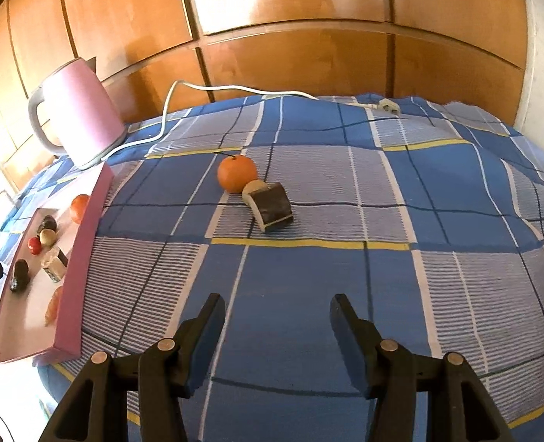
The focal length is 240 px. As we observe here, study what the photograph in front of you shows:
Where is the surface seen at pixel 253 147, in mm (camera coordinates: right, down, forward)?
(-25, -96, 303)

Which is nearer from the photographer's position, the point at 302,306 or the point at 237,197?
the point at 302,306

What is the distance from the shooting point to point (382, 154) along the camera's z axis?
0.855ft

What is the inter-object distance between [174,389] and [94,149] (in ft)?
1.691

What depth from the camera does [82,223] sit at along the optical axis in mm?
201

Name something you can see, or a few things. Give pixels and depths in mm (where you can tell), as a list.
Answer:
- small pale fruit (255, 187)
- plug (388, 107): 318 mm

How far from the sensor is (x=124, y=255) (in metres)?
0.200

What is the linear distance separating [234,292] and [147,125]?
484 millimetres

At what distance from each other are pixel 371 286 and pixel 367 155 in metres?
0.174

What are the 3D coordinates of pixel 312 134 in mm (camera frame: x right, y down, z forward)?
(55, -120, 312)

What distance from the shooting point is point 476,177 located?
20.3 centimetres

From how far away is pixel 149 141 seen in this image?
39.1 centimetres

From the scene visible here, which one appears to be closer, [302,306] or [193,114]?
[302,306]

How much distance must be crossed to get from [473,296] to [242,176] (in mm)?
227

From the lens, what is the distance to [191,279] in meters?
0.173

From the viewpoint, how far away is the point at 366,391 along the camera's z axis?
2.23 inches

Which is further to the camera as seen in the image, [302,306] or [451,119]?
[451,119]

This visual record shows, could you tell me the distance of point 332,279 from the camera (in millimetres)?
158
